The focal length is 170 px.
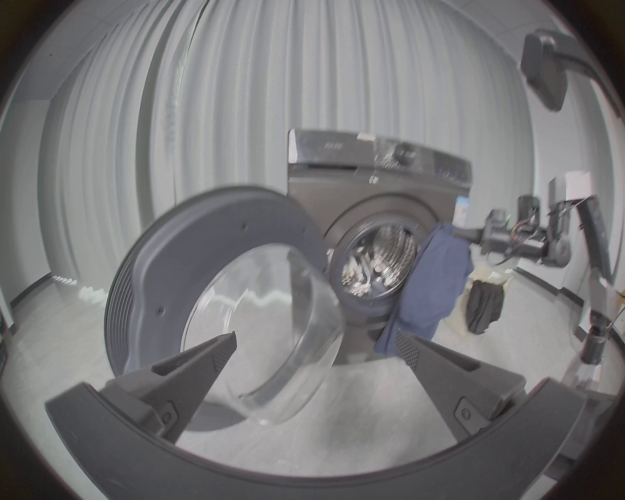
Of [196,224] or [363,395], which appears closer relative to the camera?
[196,224]

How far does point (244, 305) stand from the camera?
0.22m

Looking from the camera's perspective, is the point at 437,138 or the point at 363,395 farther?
the point at 437,138

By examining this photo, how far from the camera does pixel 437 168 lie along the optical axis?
38.1cm

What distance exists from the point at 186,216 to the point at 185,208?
0.47 inches

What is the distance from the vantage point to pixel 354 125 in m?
0.79

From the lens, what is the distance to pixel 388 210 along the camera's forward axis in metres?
0.44

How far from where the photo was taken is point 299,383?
29.0 centimetres

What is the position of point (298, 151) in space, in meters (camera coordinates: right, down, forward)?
(-0.031, -0.228, 0.358)

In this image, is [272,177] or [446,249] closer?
[446,249]

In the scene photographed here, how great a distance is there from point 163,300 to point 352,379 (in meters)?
0.73

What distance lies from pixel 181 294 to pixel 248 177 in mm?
887

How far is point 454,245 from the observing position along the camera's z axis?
1.011ft

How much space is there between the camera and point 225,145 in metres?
0.79

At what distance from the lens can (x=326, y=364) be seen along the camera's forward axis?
303 mm

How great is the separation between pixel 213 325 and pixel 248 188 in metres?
0.18

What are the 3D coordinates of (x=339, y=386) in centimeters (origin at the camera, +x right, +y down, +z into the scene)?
(10.8, 54.3, 55.0)
